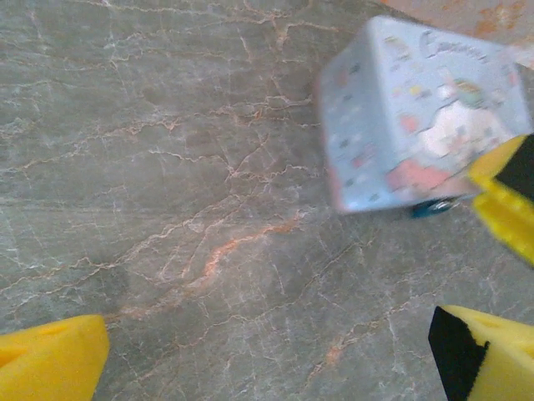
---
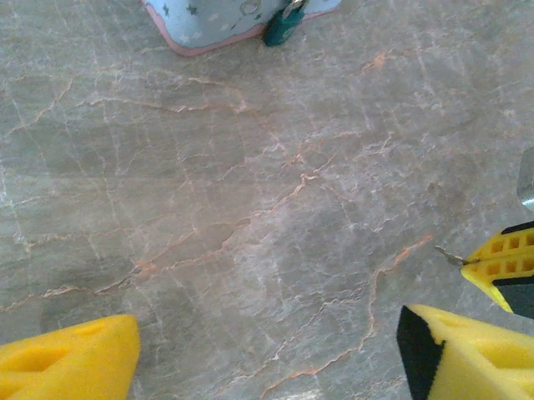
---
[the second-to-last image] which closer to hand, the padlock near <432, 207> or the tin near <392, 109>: the tin
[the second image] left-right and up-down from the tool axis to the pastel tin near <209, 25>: left by 4 cm, up by 8 cm
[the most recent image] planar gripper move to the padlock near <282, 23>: right by 1 cm, up by 8 cm
